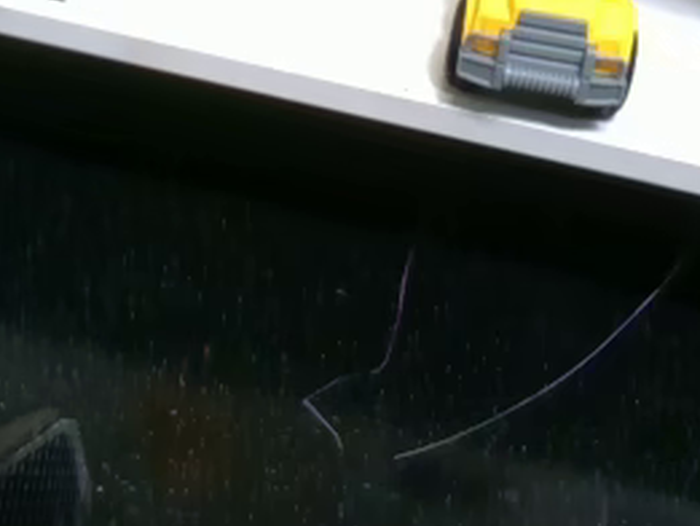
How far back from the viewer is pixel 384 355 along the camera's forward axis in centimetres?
33.8

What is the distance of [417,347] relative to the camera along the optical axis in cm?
34.2

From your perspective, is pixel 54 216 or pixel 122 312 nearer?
pixel 122 312

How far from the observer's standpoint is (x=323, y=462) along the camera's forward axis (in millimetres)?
296

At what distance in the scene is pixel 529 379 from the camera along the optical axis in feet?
1.091

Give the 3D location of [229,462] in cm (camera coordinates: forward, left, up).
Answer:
(29.3, 3.8, -6.5)

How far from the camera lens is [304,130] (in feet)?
1.505

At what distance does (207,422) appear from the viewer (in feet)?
1.002

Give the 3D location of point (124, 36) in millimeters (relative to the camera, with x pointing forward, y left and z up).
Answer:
(315, 79, 81)

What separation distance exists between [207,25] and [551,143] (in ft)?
0.439

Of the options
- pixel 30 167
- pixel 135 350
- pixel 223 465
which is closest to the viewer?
pixel 223 465

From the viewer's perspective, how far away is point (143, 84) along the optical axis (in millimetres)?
481

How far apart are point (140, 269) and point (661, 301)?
0.733 feet

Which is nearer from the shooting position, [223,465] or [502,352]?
[223,465]

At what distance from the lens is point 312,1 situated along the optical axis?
352 mm

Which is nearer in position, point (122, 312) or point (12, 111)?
point (122, 312)

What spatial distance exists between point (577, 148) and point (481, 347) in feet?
0.311

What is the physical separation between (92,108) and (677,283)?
0.304 meters

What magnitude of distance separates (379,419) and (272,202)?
0.448 ft

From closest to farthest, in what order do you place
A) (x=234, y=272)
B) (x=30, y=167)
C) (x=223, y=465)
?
(x=223, y=465) < (x=234, y=272) < (x=30, y=167)

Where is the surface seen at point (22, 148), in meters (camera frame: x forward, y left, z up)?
(0.426, 0.153, 0.054)

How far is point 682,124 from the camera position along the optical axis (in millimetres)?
298

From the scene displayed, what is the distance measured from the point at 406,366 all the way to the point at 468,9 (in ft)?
0.441
